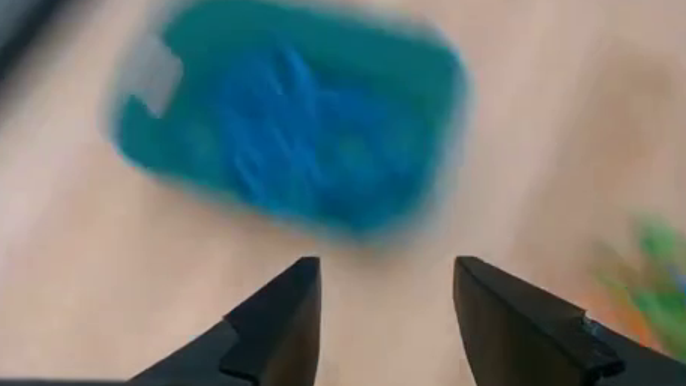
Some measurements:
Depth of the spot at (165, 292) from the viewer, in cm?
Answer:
Approx. 25.1 cm.
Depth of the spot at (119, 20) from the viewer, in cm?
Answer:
Approx. 30.4 cm.
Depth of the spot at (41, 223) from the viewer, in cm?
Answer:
Approx. 26.5 cm.
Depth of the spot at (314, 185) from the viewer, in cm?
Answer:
Approx. 23.7 cm.
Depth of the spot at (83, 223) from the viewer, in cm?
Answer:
Approx. 26.4 cm.
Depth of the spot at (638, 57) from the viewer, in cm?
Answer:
Approx. 28.3 cm.
